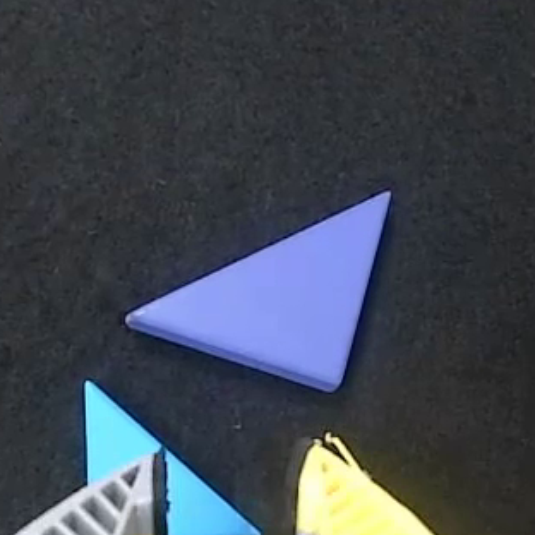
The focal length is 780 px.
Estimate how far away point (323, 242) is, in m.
0.171
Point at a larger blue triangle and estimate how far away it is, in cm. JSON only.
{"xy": [278, 312], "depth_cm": 16.7}
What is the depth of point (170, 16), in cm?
19.1
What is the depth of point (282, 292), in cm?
16.8
